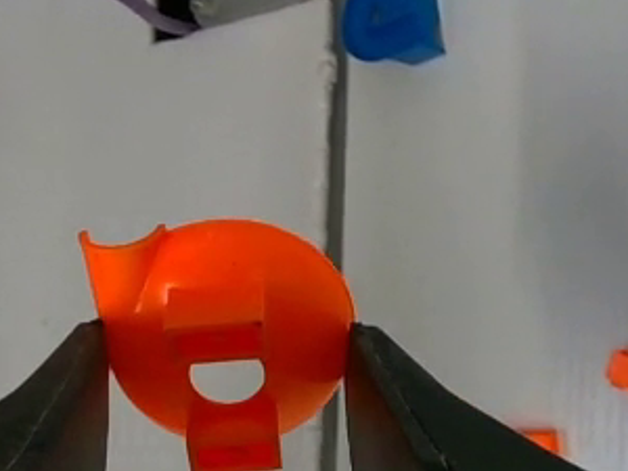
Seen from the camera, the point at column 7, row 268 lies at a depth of 56.0 centimetres.
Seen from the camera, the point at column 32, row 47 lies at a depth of 54.9 centimetres.
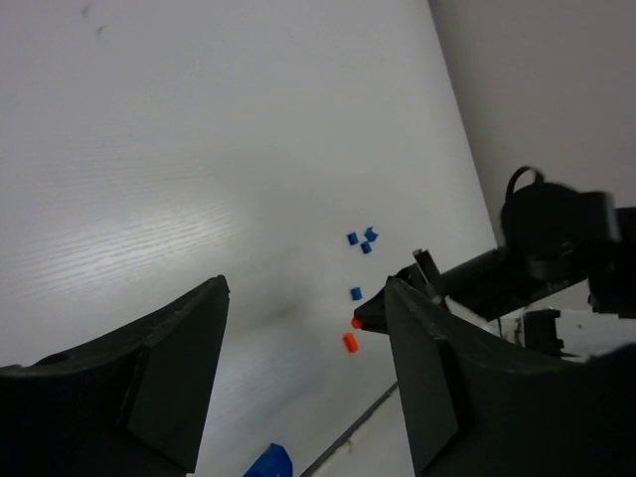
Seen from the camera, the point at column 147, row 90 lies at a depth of 36.0 centimetres.
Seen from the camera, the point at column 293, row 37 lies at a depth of 52.0 centimetres.
